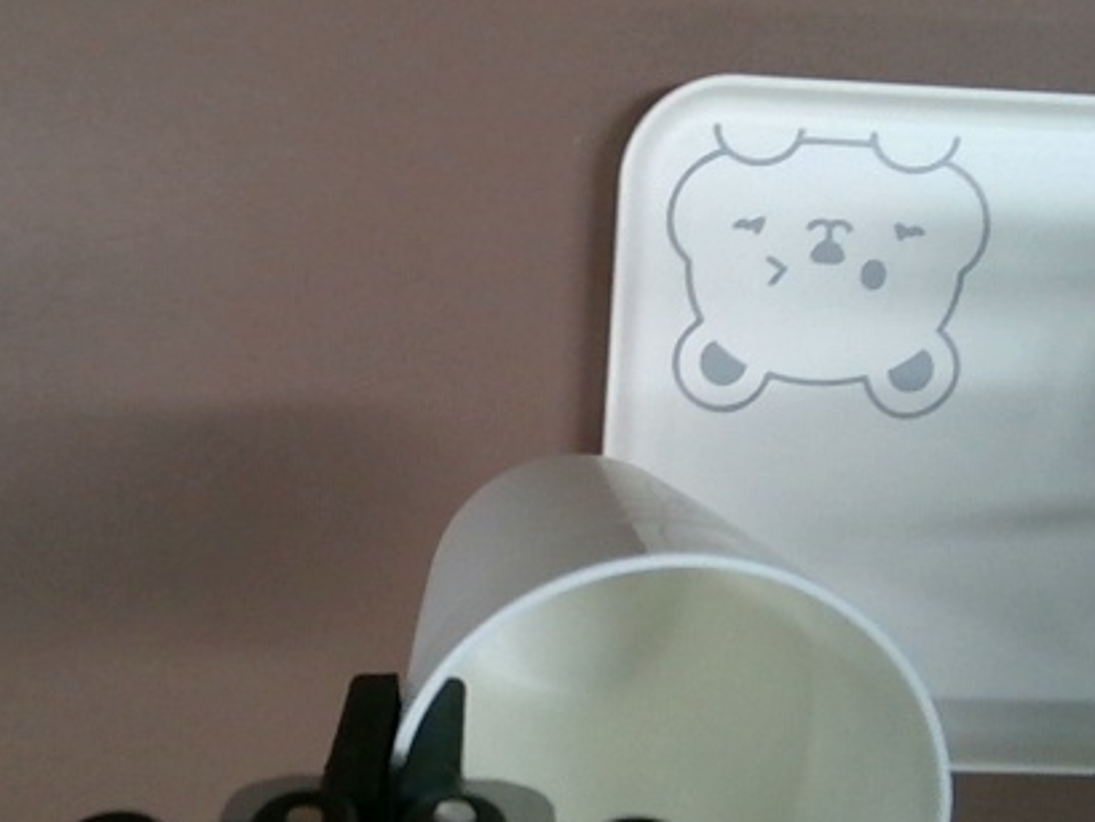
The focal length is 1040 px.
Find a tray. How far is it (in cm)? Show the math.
Location: (922, 327)
Edges: (957, 764), (971, 92)
Span in the image = √((971 - 957)² + (764 - 92)²) = 672 px
True span ≈ 22.0 cm
Depth = focal length × true span / span in the image = 1040 × 22.0 / 672 = 34.0 cm
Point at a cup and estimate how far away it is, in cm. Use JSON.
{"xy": [654, 670], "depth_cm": 21.0}
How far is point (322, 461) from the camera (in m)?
0.334
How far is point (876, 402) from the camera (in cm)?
33.4
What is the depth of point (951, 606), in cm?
34.4
